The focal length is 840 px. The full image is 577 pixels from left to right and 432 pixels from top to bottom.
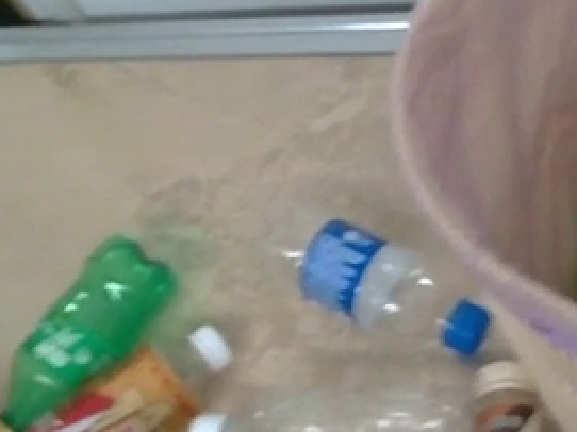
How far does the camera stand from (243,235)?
606 mm

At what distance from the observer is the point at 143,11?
0.858 metres

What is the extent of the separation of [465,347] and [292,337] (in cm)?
12.2

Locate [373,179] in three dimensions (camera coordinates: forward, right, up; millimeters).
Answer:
(591, 61, 25)

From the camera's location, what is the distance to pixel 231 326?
0.573 metres

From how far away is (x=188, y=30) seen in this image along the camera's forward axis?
0.732 meters

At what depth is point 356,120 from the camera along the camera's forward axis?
0.622 m

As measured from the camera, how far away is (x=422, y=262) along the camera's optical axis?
51.4 centimetres

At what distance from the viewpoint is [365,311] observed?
0.502m

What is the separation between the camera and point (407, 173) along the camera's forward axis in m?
0.223

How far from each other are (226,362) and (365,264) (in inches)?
4.84

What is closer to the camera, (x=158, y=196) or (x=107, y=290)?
(x=107, y=290)

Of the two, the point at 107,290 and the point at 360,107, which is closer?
the point at 107,290

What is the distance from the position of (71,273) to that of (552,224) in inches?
15.51

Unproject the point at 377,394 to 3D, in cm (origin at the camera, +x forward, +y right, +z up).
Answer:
(47.4, 5.1, -10.2)

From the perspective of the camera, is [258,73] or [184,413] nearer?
[184,413]

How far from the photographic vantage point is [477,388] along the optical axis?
46.7 cm

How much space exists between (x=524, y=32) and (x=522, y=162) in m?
0.055

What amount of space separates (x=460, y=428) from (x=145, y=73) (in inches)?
16.61

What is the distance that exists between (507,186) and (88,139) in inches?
18.47

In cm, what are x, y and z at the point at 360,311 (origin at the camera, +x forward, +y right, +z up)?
(50.3, 4.4, -5.8)
